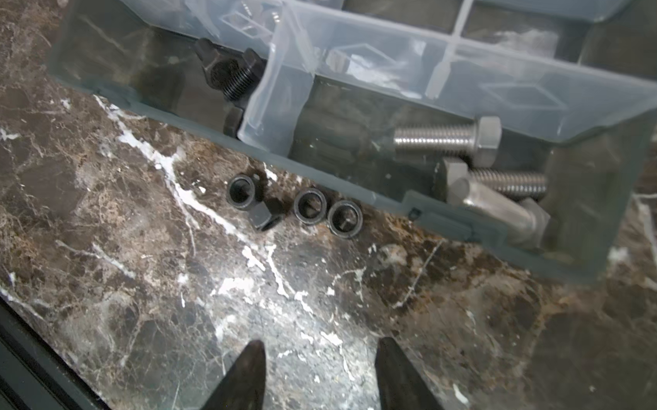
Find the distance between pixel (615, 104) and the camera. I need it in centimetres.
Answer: Roughly 10.1 cm from the viewpoint.
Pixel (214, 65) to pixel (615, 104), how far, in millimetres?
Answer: The distance is about 194 mm.
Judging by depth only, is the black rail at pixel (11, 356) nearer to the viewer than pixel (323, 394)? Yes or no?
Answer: no
